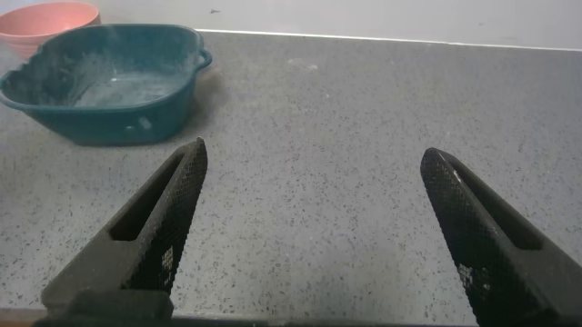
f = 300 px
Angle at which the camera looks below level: 45 deg
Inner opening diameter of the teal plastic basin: 0.21 metres
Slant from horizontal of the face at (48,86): 78 deg
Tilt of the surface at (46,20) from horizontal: 62 deg
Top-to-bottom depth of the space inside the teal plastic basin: 0.07 metres
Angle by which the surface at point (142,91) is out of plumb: 85 deg
